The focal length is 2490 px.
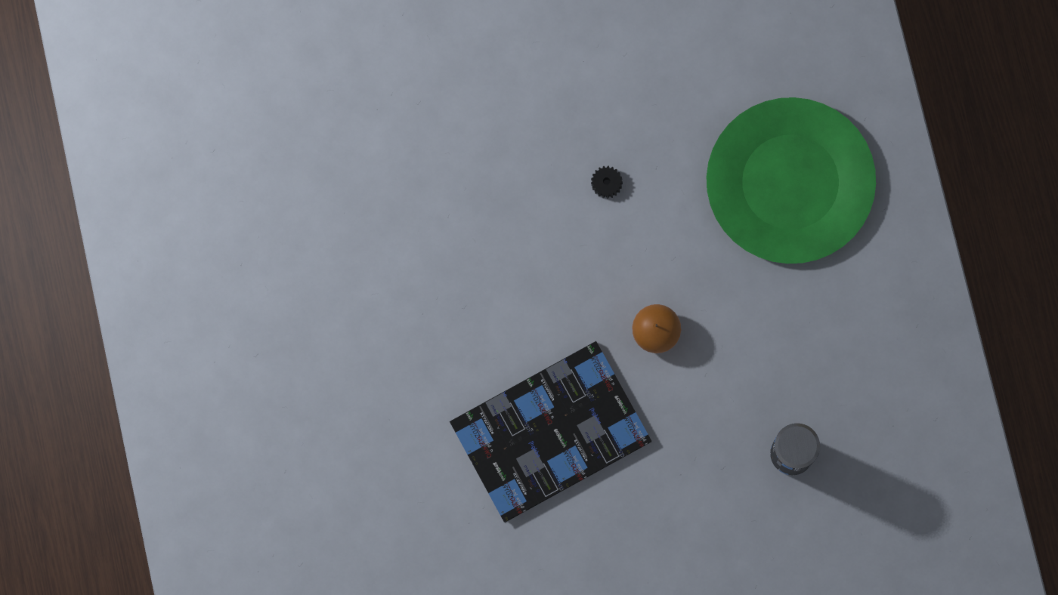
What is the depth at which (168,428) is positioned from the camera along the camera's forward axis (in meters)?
3.08

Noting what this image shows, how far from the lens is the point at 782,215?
3064mm

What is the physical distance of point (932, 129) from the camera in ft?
12.63

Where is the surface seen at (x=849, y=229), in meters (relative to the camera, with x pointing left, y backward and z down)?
(-0.392, -3.046, -0.083)

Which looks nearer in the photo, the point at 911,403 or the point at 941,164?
the point at 911,403

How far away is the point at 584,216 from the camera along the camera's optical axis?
3.08m

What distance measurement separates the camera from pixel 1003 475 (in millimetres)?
3010

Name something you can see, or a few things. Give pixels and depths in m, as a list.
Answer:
- plate (790, 180): 3.069 m
- gear (608, 176): 3.071 m

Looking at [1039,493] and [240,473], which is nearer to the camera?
[240,473]

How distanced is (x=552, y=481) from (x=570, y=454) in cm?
3.9

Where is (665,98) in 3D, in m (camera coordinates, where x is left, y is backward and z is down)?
(-0.170, -3.096, -0.248)

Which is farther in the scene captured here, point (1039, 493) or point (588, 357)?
point (1039, 493)

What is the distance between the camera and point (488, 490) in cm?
303.0

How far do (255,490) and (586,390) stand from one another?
1.399 feet

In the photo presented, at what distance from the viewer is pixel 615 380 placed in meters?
3.04

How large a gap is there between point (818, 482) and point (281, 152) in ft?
2.57

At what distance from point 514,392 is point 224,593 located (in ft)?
1.42

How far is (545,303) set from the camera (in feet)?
10.07
